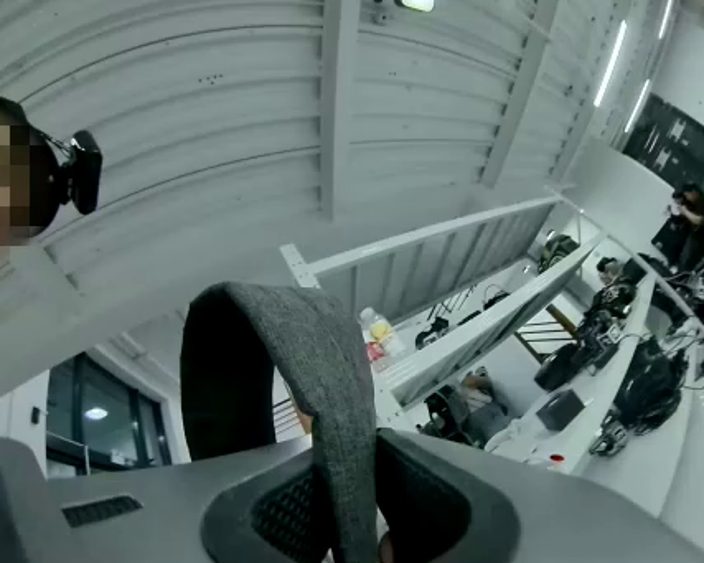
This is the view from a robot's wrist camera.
Which has the larger distance to the camera, the surface at <427, 131> or the surface at <454, 264>?
the surface at <427, 131>
Find the real distance, not the image one, between the surface at <424, 106> and the surface at <454, 264>. Use feet.
4.0 feet
which is deeper the surface at <424, 106> or the surface at <396, 312>
the surface at <424, 106>
